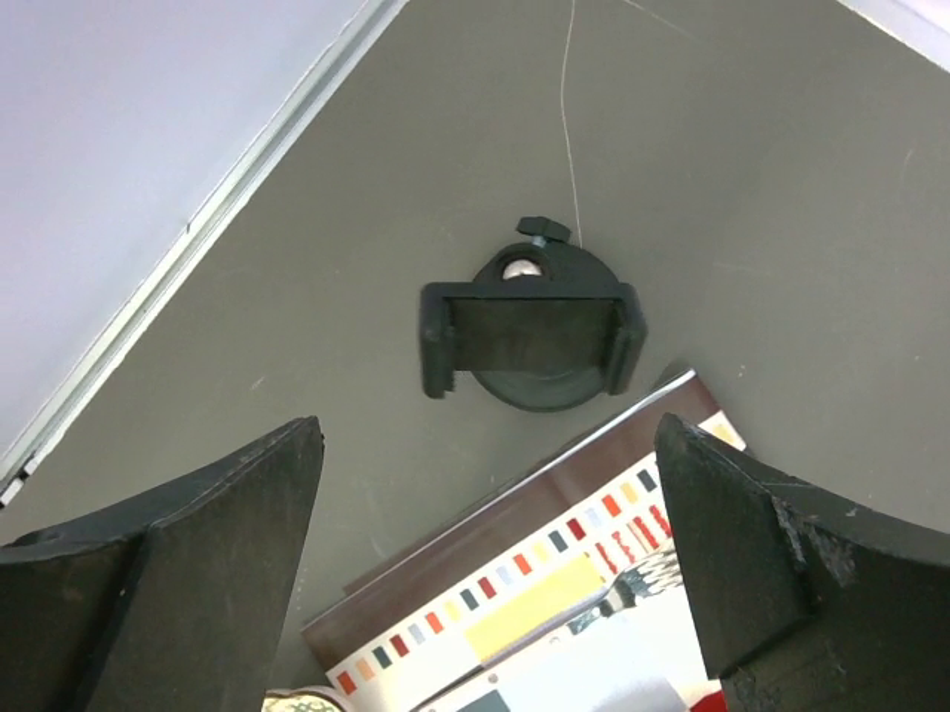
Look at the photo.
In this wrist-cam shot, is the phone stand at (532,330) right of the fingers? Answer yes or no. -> yes
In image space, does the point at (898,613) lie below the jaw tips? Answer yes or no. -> yes
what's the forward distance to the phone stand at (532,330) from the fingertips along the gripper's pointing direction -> 5.0 cm
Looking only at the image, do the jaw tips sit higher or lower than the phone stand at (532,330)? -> lower
